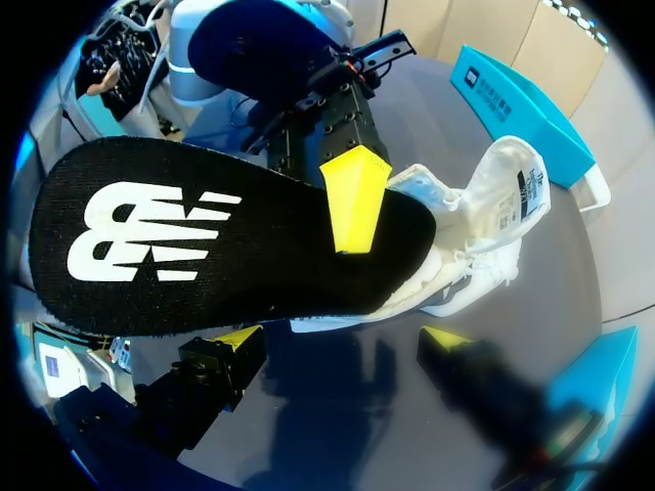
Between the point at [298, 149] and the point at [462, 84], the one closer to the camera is the point at [298, 149].
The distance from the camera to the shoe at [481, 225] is 14.0cm.
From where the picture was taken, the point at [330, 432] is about 16.5cm away.
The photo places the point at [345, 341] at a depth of 20.1cm.
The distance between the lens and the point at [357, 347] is 19.9cm.
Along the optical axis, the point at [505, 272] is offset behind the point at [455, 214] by 2.7cm.
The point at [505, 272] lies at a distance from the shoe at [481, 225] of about 8.9cm.
